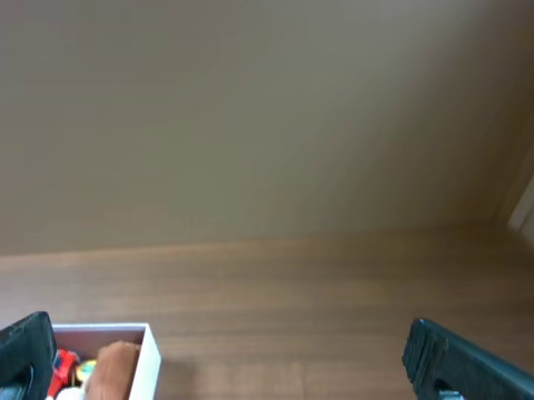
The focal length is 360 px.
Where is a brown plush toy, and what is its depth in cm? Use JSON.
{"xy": [114, 370], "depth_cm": 46.1}
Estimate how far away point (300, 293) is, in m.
0.644
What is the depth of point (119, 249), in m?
0.780
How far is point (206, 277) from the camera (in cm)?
69.6
